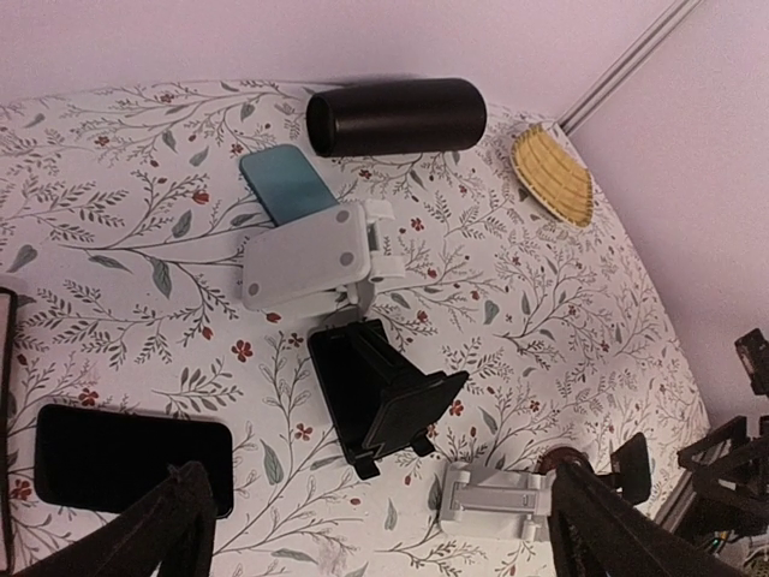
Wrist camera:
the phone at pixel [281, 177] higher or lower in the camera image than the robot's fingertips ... higher
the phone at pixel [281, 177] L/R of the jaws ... left
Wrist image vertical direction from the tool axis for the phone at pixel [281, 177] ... up
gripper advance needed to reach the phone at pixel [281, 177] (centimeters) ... 33.4
